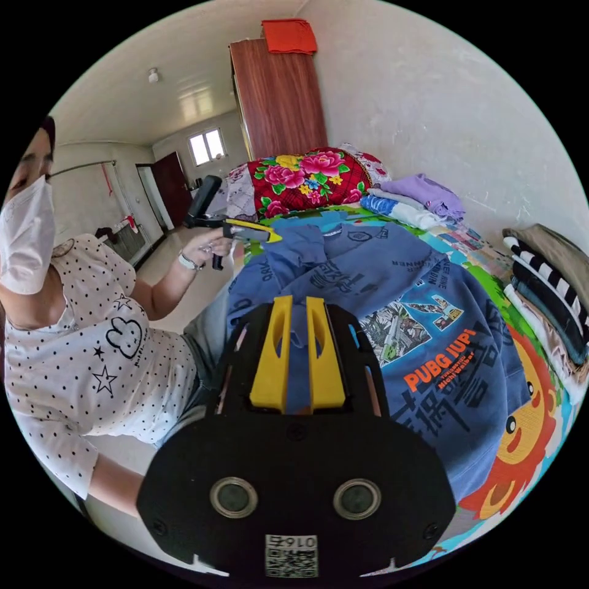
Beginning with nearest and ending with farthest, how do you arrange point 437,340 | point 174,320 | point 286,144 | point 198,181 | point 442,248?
point 437,340 → point 442,248 → point 286,144 → point 174,320 → point 198,181

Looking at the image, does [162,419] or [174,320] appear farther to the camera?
[174,320]

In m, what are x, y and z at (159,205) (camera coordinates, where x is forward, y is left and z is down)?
(3.452, 3.762, -2.580)

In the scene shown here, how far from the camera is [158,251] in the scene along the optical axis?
10.453ft

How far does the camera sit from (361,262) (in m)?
0.440

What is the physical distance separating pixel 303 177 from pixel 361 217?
0.458 m

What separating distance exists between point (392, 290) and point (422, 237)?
1.367 ft

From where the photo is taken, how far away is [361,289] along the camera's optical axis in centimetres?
36.0

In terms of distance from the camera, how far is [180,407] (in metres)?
0.368

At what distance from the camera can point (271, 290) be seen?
405mm

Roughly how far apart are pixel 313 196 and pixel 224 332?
826mm

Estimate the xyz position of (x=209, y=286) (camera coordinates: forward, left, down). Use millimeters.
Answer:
(1768, 958, -141)

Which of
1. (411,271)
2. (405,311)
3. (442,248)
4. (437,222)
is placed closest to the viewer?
(405,311)

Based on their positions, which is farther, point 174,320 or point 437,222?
point 174,320

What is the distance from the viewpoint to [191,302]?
1627mm

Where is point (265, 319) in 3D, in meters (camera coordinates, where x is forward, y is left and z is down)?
(0.096, 0.017, 0.011)

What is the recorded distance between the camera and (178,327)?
1.407 metres

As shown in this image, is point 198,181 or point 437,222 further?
point 198,181

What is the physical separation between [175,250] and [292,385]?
385.6 centimetres

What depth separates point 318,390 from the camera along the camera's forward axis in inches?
2.46

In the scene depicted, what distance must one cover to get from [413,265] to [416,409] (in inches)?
13.92

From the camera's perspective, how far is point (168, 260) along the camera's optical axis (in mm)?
2684

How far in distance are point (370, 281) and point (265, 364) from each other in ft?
1.189
